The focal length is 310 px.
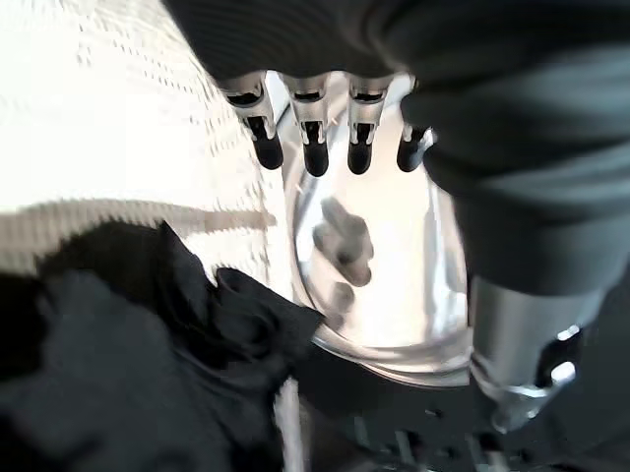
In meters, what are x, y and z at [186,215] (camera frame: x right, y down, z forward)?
(-0.100, -0.028, 0.228)

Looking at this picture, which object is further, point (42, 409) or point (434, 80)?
point (42, 409)

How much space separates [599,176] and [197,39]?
0.091 m

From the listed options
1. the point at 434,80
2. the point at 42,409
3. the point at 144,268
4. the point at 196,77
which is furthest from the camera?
the point at 196,77

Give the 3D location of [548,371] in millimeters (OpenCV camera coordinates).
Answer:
(58, 30, 79)

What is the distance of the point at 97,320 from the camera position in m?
0.163

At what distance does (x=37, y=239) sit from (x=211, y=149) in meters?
0.135

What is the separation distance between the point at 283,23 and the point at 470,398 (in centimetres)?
27.3

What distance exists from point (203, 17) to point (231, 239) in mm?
188

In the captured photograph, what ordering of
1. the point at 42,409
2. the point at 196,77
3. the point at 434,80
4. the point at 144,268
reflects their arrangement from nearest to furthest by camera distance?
the point at 434,80 → the point at 42,409 → the point at 144,268 → the point at 196,77

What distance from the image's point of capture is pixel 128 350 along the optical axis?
0.539 feet

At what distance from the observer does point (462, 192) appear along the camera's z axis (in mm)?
62

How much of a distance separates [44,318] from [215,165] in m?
0.155

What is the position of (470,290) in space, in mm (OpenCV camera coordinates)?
(40, 10, 83)

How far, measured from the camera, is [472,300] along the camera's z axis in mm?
82

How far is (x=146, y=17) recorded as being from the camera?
0.236 m

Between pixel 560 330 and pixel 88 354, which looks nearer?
pixel 560 330

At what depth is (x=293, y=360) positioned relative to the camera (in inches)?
7.95

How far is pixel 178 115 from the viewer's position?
244 mm

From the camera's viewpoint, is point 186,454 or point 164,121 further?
point 164,121

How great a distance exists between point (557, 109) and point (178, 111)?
0.867 feet

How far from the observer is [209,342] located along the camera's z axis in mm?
187

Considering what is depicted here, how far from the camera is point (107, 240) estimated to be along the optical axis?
0.185m
